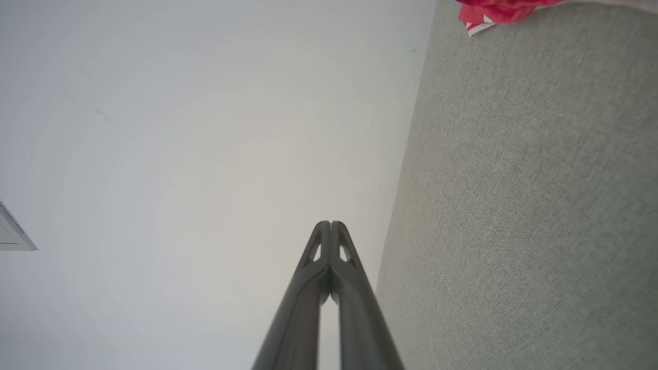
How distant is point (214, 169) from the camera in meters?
0.558

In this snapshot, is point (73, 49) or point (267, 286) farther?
point (267, 286)

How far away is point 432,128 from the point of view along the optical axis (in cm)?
27.5

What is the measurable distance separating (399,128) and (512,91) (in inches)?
16.30

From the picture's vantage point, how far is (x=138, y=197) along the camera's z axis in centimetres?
56.3

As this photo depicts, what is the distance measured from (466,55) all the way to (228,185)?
0.516 m

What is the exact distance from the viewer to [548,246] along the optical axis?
0.134m

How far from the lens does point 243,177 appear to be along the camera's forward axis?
57.3 centimetres

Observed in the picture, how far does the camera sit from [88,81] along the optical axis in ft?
1.501

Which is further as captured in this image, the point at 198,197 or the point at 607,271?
the point at 198,197

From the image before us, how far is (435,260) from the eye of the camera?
25.9 centimetres

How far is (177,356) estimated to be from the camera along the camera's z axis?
2.580 feet

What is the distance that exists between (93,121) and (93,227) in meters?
0.261

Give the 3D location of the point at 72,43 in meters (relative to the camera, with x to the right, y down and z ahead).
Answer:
(-0.461, -0.255, 0.428)

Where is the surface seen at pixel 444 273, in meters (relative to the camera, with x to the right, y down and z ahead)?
(0.112, 0.085, 0.242)

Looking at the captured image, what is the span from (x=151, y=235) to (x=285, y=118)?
1.426 feet

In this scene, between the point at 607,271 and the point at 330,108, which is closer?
the point at 607,271

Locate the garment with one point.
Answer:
[494,13]
